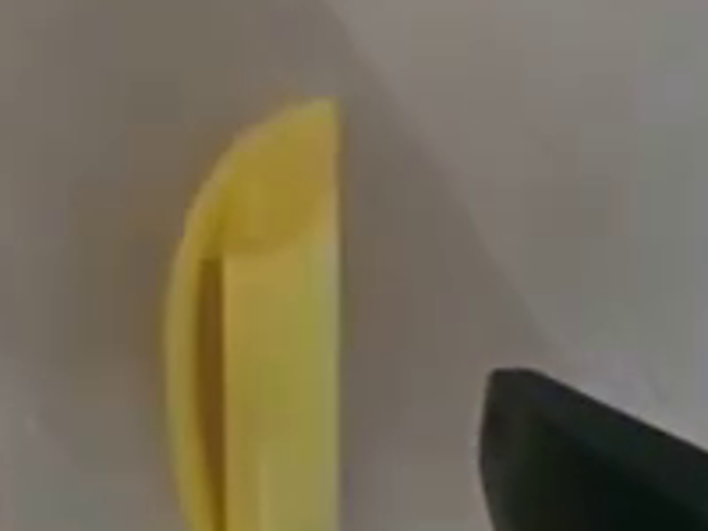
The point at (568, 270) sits 126 mm from the camera.
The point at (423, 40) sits 118 mm from the camera.
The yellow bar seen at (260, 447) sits 120 mm from the camera.
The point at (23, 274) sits 116 mm from the camera.
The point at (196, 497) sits 123 mm from the camera.
